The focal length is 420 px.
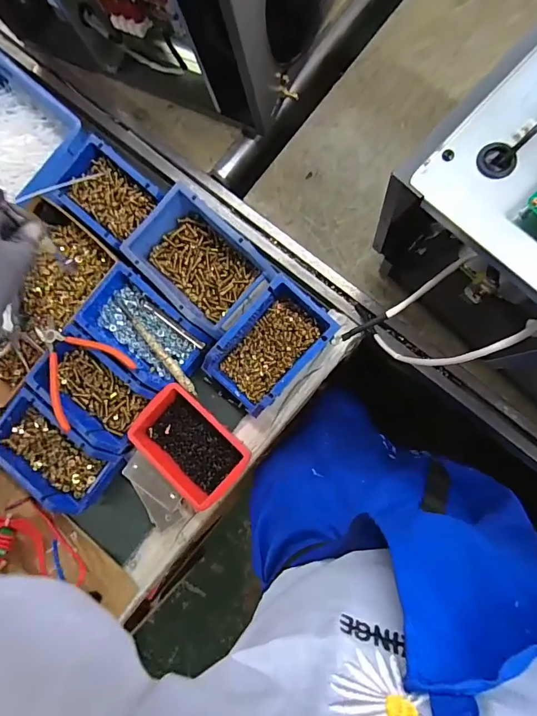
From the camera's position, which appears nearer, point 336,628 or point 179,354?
point 336,628

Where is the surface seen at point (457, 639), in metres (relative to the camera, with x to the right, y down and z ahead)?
(0.090, 0.134, 0.197)

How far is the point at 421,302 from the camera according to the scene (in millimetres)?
579

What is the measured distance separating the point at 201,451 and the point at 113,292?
0.253 m

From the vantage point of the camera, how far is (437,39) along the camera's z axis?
616 millimetres

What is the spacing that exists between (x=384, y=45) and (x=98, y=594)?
0.897 meters

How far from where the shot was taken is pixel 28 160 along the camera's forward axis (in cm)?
64.0

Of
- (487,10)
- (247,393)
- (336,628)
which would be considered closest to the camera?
(336,628)

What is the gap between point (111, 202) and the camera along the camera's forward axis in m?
0.596

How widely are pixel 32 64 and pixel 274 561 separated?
0.871 metres

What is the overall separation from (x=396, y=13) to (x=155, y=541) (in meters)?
0.848

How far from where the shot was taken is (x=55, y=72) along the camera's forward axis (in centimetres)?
70.0

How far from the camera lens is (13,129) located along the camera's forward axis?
64.6 cm

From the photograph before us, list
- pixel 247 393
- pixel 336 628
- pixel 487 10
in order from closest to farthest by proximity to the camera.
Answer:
pixel 336 628, pixel 247 393, pixel 487 10

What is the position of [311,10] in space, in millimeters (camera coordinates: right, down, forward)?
(59, -474, 567)

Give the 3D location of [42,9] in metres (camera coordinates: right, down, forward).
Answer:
(-0.373, -0.575, 0.687)

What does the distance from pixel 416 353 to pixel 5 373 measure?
0.601m

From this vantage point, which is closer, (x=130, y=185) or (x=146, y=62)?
(x=130, y=185)

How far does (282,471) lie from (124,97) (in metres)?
0.648

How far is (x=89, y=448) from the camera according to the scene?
1.761 ft

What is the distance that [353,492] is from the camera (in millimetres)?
423

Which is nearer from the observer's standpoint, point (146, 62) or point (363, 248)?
point (363, 248)

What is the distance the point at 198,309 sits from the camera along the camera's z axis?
1.895ft
